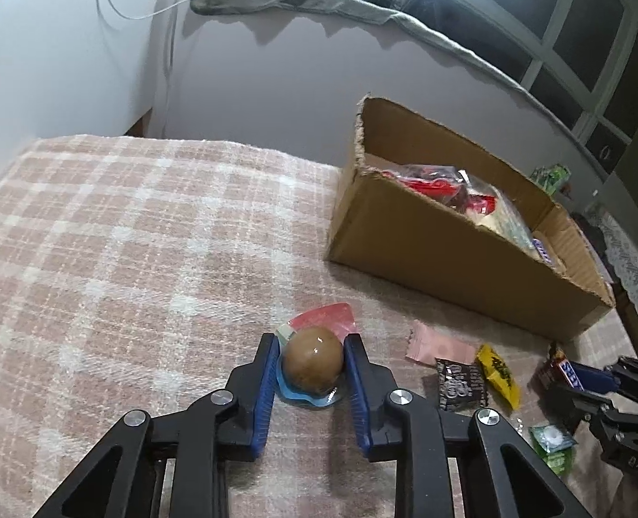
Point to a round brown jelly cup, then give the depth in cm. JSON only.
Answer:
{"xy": [313, 365], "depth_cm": 10.9}

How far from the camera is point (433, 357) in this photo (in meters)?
0.145

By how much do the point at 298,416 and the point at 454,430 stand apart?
65 mm

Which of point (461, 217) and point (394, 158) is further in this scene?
point (394, 158)

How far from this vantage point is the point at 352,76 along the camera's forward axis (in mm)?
544

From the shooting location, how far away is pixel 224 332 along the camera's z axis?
12.3 cm

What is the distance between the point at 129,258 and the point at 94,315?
0.037 metres

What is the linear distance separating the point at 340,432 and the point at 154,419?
0.247 feet

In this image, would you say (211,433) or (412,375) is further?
(412,375)

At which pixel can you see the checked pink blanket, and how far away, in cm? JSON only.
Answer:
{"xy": [103, 246], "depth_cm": 12.9}

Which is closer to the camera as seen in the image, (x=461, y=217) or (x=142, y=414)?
(x=142, y=414)

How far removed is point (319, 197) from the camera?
21.1 cm

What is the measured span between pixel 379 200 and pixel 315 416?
100 mm

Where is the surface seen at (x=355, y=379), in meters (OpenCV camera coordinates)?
(0.013, 0.041, 0.093)

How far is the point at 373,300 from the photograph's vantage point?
6.33 inches

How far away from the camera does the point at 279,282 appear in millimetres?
150

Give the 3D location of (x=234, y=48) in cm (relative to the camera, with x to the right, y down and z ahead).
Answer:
(-17.0, -43.6, 47.0)

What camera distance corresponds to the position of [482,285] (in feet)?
0.518

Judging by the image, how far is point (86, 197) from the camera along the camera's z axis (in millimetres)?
145
